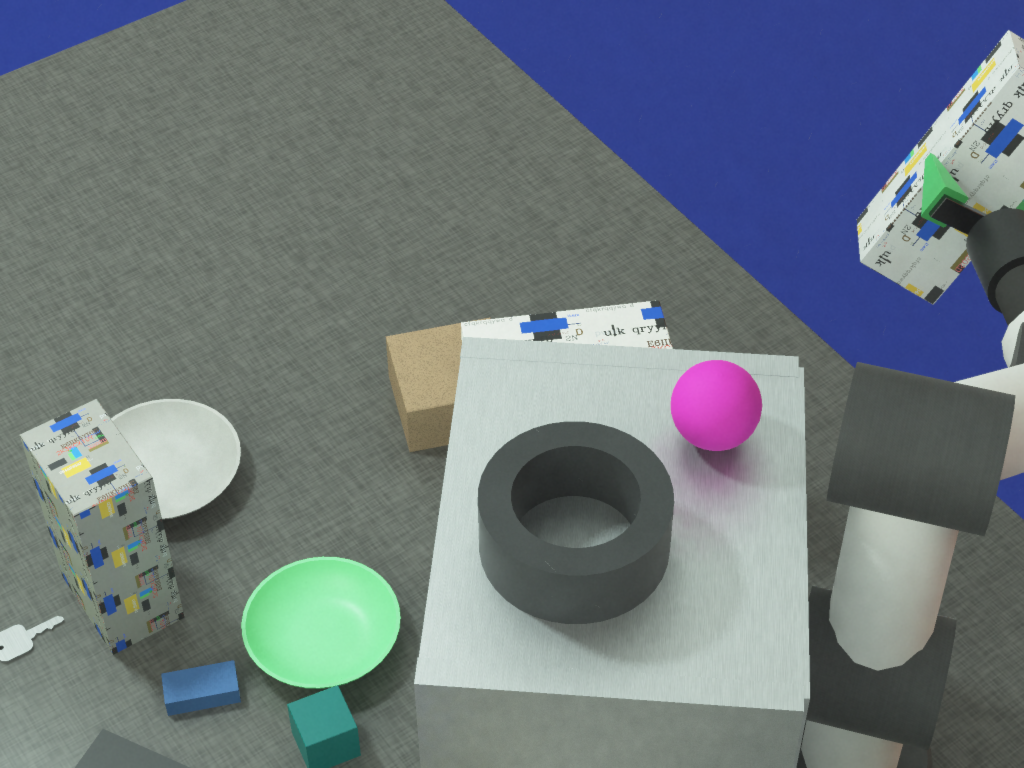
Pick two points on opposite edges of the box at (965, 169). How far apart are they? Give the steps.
Actual size ≈ 9.6 cm
Endpoints: (923, 136), (1013, 207)
Size in the image = √((1013 − 923)² + (207 − 136)²) = 115 px
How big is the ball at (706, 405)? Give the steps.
Actual size ≈ 5.6 cm
Endpoints: (670, 405), (761, 405)
Size in the image = 761 − 670 = 91 px
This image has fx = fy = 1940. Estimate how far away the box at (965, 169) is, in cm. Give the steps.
Depth = focal length × actual size / size in the image = 1940 × 9.6 / 115 = 161.9 cm
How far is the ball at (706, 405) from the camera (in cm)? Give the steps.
Depth = focal length × actual size / size in the image = 1940 × 5.6 / 91 = 119.4 cm
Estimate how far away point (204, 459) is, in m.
1.616
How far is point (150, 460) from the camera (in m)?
1.616
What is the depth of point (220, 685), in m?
1.454
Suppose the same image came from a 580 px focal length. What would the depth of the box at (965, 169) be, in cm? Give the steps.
Depth = focal length × actual size / size in the image = 580 × 9.6 / 115 = 48.4 cm
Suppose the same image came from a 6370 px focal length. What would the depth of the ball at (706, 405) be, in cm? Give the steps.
Depth = focal length × actual size / size in the image = 6370 × 5.6 / 91 = 392.0 cm
